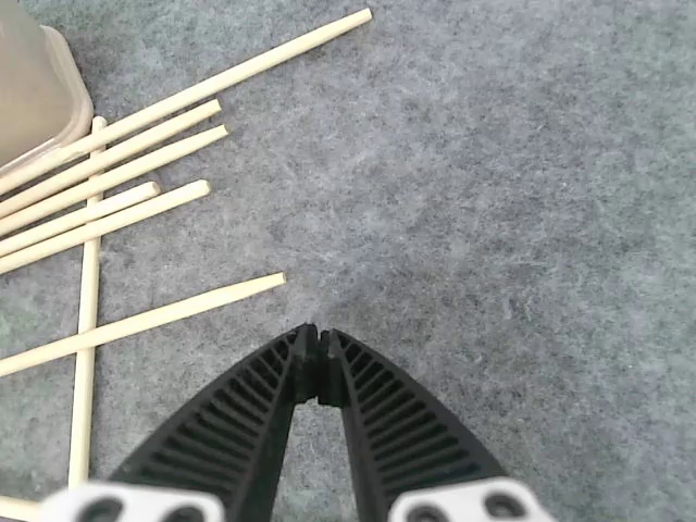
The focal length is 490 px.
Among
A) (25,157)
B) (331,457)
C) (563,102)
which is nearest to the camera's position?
(331,457)

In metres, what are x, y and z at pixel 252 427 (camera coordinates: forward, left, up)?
(0.093, 0.020, -0.032)

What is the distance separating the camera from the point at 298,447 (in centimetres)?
15.2

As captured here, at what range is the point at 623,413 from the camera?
5.51 inches

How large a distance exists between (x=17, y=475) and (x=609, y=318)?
19.9cm

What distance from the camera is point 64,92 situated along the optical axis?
0.20 metres

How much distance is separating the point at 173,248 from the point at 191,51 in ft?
0.29

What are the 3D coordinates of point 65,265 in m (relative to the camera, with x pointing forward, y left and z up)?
(0.186, 0.111, -0.002)

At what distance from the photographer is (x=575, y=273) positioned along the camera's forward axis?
0.504 ft

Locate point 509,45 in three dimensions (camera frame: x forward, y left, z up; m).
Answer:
(0.181, -0.055, 0.080)

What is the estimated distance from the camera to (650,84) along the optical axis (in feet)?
0.55

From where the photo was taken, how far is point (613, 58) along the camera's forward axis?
0.17 meters

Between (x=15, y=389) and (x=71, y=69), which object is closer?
(x=15, y=389)

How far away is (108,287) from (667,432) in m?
0.19

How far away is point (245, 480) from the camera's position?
3.20 inches

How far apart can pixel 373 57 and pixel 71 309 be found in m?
0.15

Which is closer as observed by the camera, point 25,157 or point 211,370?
point 211,370

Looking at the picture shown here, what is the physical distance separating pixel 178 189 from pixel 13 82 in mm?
69

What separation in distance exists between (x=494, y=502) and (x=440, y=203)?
109 millimetres

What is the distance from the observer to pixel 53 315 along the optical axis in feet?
0.59

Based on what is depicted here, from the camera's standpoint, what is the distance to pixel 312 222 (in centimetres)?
17.4

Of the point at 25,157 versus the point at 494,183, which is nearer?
the point at 494,183

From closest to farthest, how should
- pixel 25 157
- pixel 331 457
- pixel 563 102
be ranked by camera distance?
pixel 331 457 < pixel 563 102 < pixel 25 157
